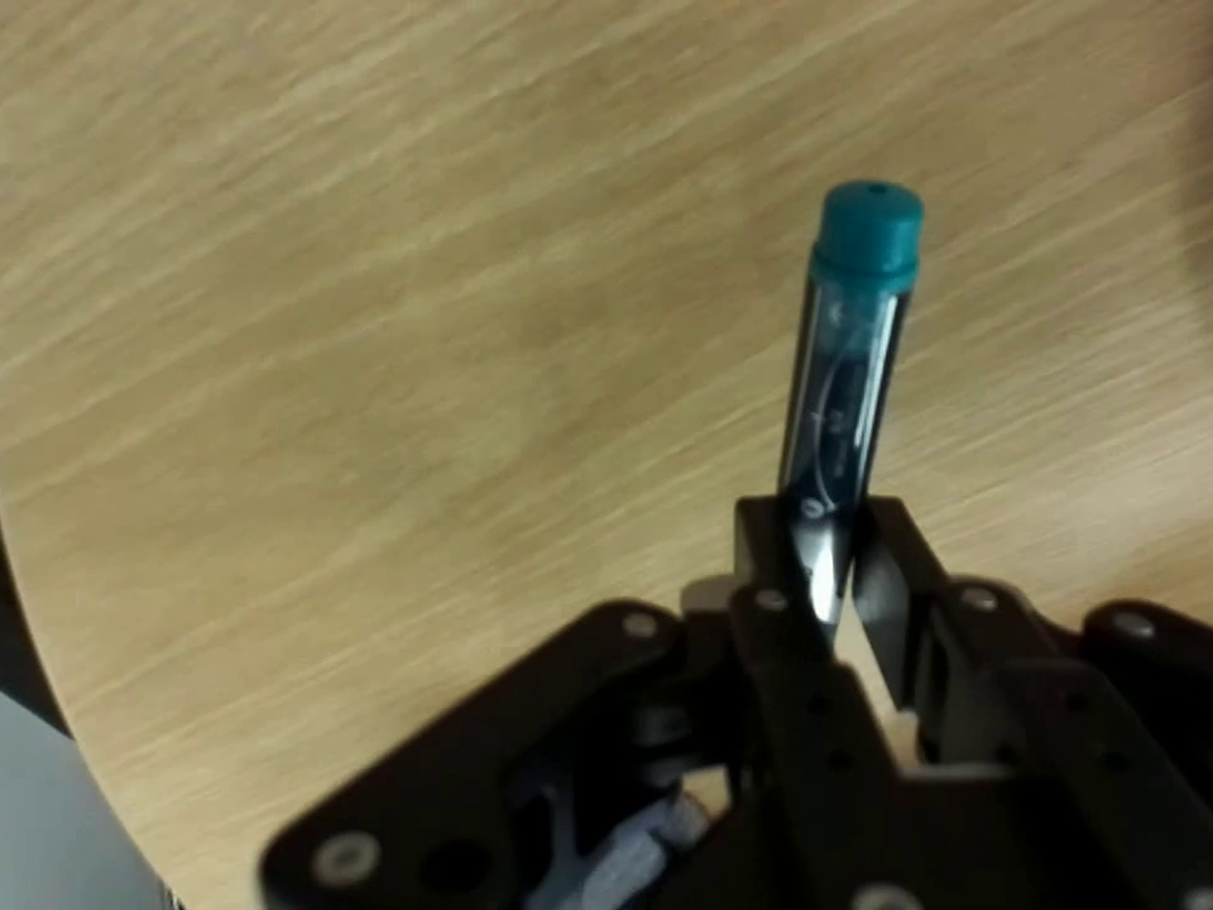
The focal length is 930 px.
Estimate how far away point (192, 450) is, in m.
0.21
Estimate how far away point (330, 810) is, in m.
0.09
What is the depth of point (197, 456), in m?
0.21
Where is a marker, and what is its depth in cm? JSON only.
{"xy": [863, 254], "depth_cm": 13.3}
